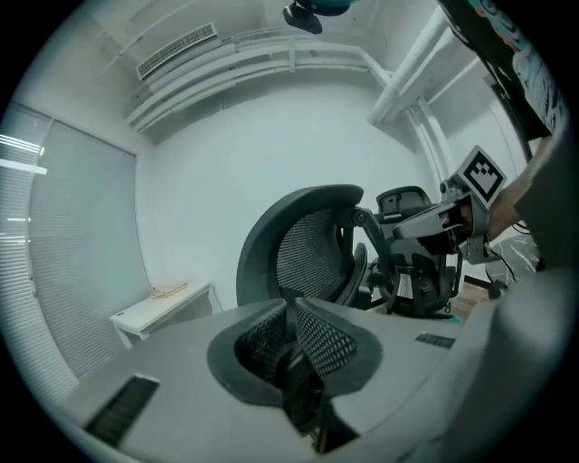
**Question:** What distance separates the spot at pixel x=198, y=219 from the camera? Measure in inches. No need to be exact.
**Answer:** Its depth is about 48 inches.

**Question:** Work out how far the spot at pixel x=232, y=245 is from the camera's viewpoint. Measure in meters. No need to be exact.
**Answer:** Approximately 1.23 meters.

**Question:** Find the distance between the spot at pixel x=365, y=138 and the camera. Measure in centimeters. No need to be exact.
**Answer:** It's 118 centimeters away.

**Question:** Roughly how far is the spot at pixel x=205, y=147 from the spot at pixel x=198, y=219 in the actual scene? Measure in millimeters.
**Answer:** Approximately 793 millimeters.

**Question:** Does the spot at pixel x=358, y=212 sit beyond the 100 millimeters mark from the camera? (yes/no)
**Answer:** Yes

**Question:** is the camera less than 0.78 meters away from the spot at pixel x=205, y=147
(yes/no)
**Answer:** No

